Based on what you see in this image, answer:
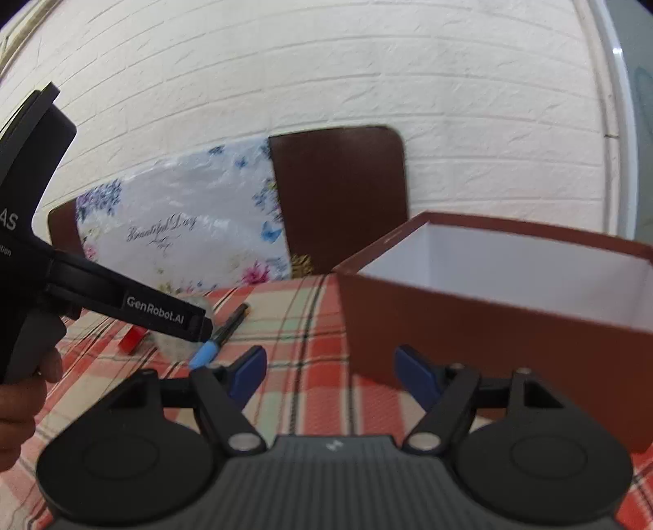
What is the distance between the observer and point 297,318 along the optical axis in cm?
36.3

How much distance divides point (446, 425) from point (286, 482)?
0.038 m

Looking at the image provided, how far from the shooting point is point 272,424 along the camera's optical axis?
0.703 ft

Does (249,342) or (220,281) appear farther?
(220,281)

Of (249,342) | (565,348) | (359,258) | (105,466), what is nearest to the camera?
(105,466)

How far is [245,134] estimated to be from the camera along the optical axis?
427 mm

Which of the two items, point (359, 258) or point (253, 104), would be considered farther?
point (253, 104)

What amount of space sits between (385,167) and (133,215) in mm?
444

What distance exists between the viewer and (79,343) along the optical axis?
348 millimetres

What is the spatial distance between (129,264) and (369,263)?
0.490 meters

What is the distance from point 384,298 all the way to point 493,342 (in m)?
0.072

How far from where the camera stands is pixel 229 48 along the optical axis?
1.213 ft

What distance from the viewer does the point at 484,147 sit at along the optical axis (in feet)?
1.369

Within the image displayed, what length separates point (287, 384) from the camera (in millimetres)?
258

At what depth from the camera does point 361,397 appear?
0.233 m

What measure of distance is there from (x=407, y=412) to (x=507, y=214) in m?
0.405

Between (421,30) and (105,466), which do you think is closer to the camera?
(105,466)

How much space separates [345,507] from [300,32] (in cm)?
54.3

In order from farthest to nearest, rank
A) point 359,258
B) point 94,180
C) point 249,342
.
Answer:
point 94,180
point 249,342
point 359,258

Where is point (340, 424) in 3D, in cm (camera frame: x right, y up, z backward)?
(0.4, -10.7, -20.9)

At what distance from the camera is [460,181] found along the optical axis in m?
0.441

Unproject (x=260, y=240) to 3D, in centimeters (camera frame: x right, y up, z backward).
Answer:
(-11.6, 6.4, -46.7)

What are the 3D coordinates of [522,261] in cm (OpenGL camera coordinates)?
(19.3, 2.1, -27.0)
